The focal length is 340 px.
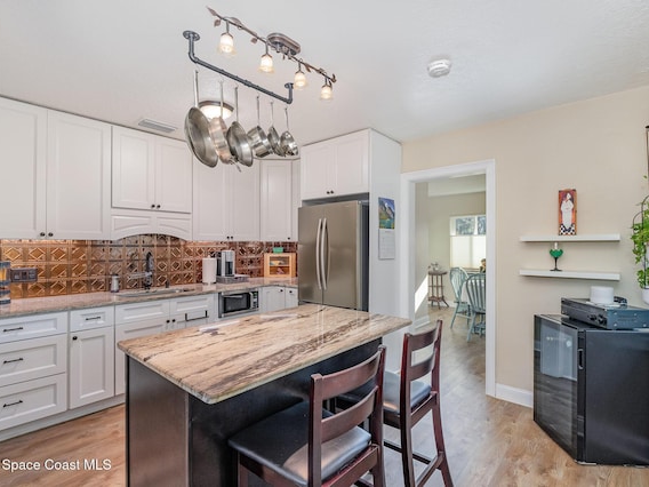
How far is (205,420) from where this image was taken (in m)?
1.30

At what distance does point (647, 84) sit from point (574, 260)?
4.26 feet

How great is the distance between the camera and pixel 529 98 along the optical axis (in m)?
2.60

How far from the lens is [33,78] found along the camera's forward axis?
2.25 metres

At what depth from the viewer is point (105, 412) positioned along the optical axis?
2.74m

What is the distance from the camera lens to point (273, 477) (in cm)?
117

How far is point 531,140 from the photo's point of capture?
2862 mm

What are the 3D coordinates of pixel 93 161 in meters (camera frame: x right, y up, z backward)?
(-2.01, 0.71, -2.92)

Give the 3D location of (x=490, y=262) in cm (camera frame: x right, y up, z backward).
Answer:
(149, -17, -305)

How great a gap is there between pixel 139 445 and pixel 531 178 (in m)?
3.23

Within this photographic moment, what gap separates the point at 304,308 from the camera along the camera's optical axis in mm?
2411

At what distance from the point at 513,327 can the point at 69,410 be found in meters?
3.65

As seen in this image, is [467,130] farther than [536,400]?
Yes

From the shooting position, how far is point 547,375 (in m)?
2.47

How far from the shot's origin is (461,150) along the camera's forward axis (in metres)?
3.25

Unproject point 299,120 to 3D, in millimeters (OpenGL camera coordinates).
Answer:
(-221, 1102, -3033)

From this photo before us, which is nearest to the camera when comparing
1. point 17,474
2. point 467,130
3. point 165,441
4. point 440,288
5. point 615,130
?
point 165,441

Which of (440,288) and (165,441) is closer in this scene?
(165,441)

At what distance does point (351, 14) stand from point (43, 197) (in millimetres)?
2678

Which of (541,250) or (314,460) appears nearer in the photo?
(314,460)

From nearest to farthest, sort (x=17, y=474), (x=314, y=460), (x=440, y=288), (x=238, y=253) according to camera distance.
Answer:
(x=314, y=460), (x=17, y=474), (x=238, y=253), (x=440, y=288)

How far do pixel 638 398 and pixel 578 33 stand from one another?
216 cm

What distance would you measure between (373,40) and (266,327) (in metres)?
1.67
